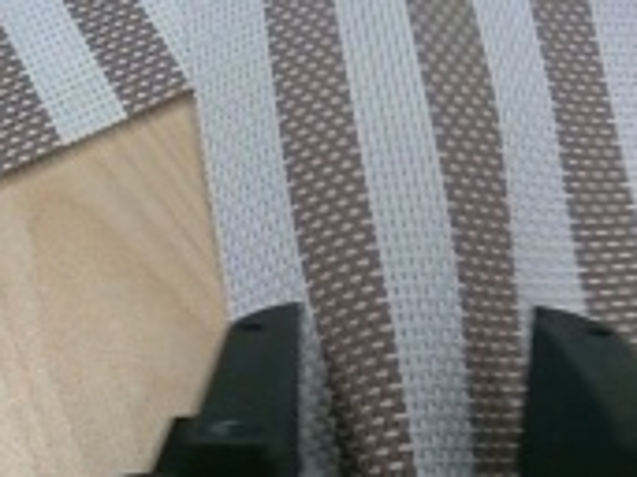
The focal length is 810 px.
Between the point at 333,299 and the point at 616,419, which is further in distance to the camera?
the point at 333,299

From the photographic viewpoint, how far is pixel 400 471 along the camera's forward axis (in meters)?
0.109

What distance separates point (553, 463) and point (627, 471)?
1.6cm

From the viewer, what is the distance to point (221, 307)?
0.121m

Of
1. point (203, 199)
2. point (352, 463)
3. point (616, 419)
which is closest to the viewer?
point (616, 419)

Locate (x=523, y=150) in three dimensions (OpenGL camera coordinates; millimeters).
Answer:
(33, 14, -133)

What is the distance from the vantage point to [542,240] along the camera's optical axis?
0.125m

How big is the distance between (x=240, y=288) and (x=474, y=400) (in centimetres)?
3.8

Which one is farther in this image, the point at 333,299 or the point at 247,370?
the point at 333,299

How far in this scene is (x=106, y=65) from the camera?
141 millimetres

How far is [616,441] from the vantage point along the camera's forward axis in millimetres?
66

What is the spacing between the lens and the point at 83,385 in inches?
4.55

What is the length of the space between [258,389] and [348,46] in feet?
0.271

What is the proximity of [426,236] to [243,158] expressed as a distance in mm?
32

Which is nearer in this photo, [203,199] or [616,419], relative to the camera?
[616,419]

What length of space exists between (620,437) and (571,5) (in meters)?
0.102

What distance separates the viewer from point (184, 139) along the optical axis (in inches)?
5.35

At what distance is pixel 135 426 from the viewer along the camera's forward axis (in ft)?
0.369

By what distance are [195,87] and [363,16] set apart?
0.032m

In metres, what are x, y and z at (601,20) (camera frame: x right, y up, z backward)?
(0.050, 0.038, -0.145)

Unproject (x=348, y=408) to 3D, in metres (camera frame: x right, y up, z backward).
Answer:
(0.004, -0.024, -0.113)

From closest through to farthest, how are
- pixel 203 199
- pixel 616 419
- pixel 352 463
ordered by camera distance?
pixel 616 419, pixel 352 463, pixel 203 199

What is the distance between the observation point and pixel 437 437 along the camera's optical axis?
4.37 inches
